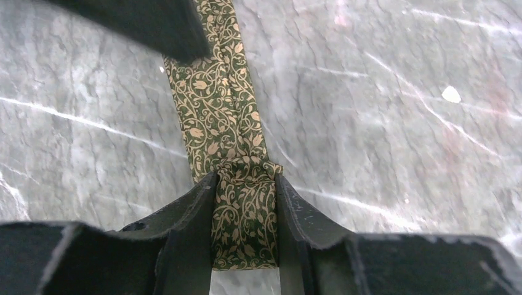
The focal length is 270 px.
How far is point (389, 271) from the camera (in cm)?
3.1
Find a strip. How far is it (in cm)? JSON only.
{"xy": [211, 84], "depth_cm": 16.6}
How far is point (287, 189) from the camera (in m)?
0.117
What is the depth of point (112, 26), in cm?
9.0
